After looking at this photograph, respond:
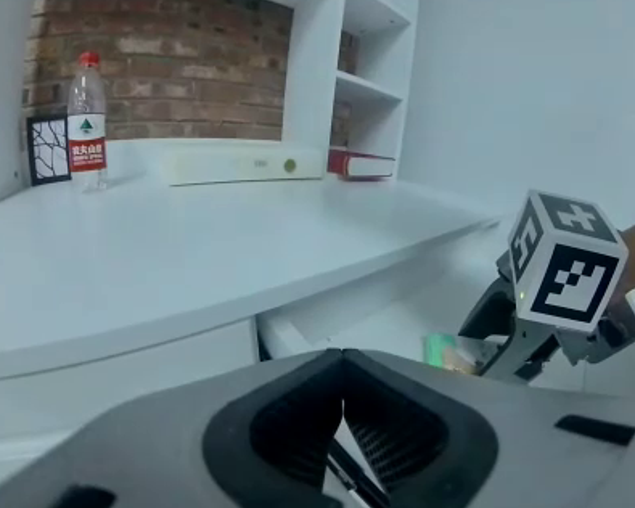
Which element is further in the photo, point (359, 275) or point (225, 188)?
point (225, 188)

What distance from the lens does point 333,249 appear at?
204mm

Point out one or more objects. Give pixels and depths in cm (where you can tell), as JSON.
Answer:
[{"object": "drawer", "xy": [309, 331], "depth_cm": 26.0}, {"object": "water bottle", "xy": [86, 124]}]

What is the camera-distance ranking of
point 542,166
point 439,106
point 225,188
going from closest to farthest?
point 225,188
point 542,166
point 439,106

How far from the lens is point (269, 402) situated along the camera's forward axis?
2.61 inches

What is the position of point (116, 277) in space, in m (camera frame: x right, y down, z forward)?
(-0.135, 0.018, 0.141)

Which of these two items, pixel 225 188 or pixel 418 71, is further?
pixel 418 71

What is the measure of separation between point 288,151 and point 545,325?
0.488 meters

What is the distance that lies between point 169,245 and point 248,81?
686 mm

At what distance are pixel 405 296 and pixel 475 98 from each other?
84.4 centimetres

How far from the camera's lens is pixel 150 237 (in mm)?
200

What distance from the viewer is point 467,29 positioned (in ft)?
2.003

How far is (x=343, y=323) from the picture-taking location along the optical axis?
0.293 metres

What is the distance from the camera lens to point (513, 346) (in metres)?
0.162

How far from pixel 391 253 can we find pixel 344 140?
82.9 centimetres

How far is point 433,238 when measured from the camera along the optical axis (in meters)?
0.250

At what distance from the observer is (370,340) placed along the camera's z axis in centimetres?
28.4

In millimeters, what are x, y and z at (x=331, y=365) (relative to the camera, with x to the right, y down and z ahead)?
(5, 46, 95)
